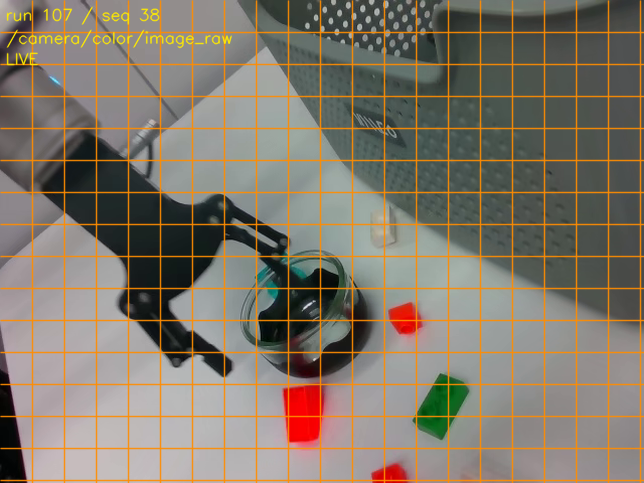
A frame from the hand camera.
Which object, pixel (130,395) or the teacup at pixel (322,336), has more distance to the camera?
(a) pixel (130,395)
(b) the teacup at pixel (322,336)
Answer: (a) pixel (130,395)
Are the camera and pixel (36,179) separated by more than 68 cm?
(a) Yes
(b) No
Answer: (b) No
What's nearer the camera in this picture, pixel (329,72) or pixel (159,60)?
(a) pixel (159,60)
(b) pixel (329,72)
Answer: (b) pixel (329,72)
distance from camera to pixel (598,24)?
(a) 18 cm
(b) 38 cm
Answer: (a) 18 cm
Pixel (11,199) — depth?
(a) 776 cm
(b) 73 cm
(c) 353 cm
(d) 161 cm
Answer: (b) 73 cm
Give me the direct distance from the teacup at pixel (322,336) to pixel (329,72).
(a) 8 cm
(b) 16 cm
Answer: (b) 16 cm
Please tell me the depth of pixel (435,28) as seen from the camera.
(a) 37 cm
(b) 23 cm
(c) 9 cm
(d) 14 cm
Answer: (b) 23 cm
